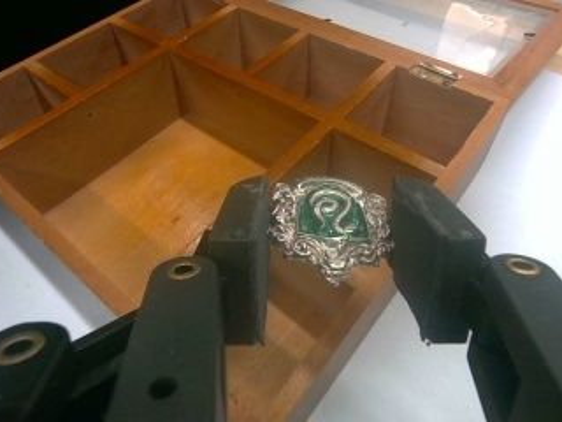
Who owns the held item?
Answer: I can't tell who owns it from the photo.
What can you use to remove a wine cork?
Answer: A corkscrew
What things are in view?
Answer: A silver-and-green crest badge, black gripper jaws and an open wooden compartment box with a clear-paneled lid are in view.
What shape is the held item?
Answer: Like an ornate shield
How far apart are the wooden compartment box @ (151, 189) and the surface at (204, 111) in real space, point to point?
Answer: Roughly 6.4 centimetres.
